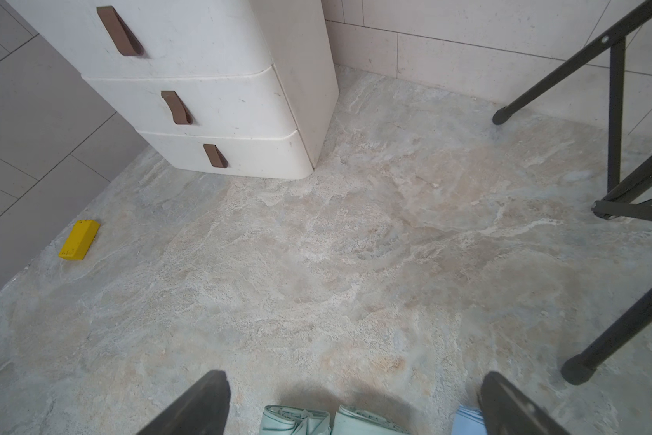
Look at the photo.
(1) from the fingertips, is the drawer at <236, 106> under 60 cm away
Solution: Yes.
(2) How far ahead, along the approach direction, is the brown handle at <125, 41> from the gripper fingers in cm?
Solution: Approximately 24.7 cm.
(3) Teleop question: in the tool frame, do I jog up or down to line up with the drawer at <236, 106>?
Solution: Up.
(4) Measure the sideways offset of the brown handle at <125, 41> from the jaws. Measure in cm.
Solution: Left by 22.7 cm.
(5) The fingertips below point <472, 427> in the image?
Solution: No.
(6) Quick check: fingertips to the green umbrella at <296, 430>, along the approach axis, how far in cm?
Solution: Approximately 7.0 cm.
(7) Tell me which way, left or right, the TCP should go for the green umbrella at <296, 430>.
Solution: Left.
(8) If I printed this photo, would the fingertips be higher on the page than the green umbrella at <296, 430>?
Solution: Yes.
